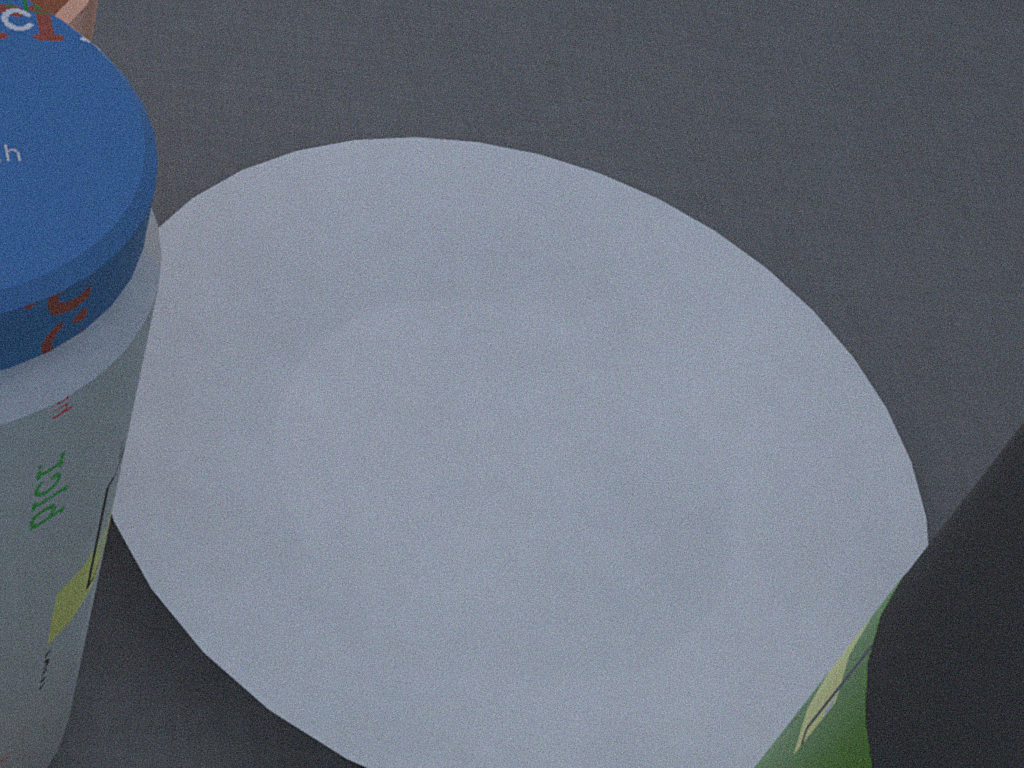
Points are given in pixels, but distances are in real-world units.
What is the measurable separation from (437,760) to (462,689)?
27 millimetres

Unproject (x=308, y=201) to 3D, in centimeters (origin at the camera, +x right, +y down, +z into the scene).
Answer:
(-5.1, -4.6, 43.1)

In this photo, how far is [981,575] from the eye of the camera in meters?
0.174

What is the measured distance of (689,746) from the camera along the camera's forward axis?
0.357 metres

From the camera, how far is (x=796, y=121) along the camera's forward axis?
1.795ft

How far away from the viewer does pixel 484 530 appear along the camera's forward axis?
393mm

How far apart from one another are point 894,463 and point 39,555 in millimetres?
237

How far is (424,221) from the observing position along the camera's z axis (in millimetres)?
445

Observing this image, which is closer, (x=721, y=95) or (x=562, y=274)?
(x=562, y=274)

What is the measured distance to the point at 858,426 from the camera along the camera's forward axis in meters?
0.432

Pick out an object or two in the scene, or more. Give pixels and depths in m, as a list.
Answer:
- plate (503,464): 0.408 m

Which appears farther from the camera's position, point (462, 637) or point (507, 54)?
point (507, 54)

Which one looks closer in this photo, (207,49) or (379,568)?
(379,568)

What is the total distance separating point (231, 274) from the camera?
409 mm

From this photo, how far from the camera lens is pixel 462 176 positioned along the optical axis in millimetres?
453

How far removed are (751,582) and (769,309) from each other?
0.273 feet

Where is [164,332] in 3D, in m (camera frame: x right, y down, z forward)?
(-0.078, -0.012, 0.388)

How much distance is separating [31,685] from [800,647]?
17.7 cm
